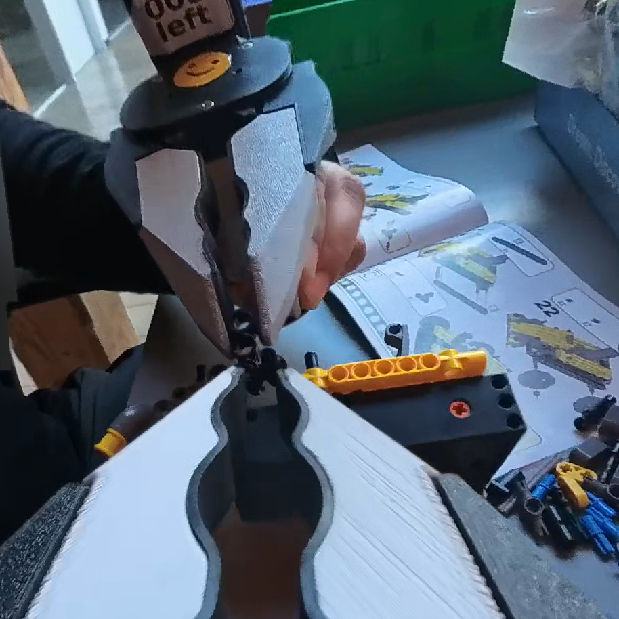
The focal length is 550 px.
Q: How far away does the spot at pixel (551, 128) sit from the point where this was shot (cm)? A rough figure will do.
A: 48 cm
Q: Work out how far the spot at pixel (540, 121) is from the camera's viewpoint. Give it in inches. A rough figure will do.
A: 20 in
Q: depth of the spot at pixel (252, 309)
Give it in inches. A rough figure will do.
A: 7 in
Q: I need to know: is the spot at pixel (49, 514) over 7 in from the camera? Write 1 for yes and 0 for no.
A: 0
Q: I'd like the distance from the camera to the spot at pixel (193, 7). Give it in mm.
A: 249 mm
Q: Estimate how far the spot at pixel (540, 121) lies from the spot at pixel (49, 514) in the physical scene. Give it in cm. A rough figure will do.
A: 51 cm
